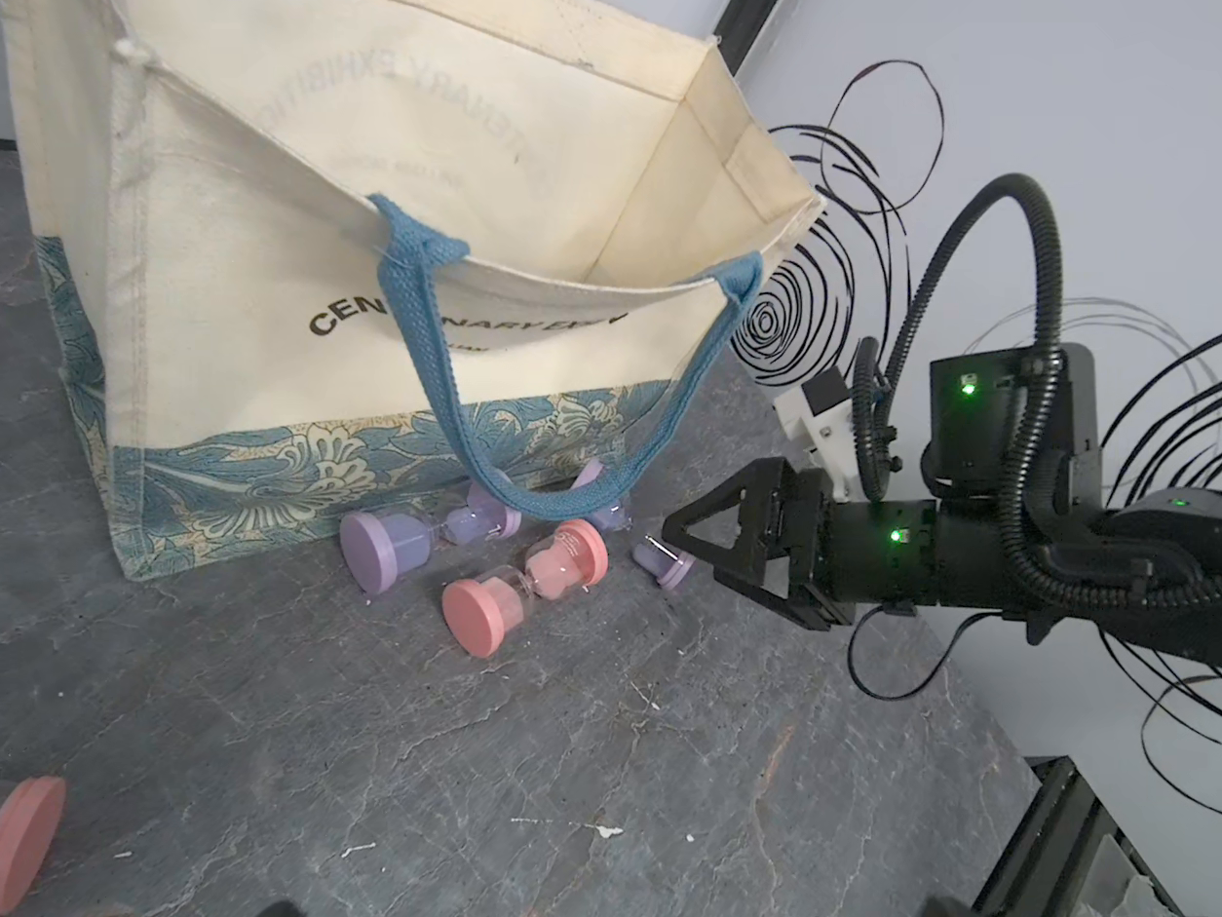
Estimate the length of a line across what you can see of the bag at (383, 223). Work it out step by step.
Physical size ≈ 37.2 cm
Edges: (44, 272), (791, 165)
Size in pixels = √((791 − 44)² + (272 − 165)²) = 755 px
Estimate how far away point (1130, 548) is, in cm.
27.3
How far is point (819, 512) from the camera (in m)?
0.363
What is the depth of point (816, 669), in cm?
52.1
